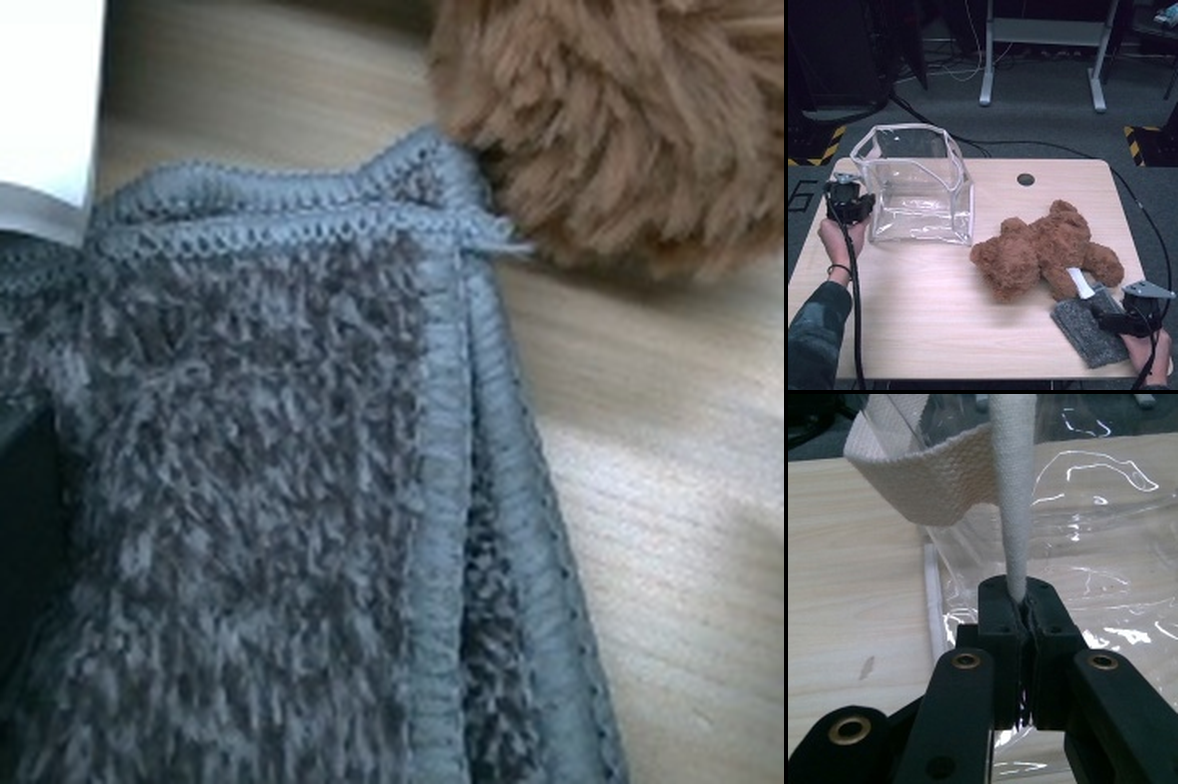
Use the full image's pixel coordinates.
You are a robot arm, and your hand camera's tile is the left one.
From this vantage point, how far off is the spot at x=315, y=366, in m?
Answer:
0.09
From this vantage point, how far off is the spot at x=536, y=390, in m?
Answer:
0.11
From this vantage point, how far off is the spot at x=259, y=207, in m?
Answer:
0.11
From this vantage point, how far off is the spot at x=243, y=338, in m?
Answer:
0.10
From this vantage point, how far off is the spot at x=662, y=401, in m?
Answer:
0.11
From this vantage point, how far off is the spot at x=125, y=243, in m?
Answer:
0.10
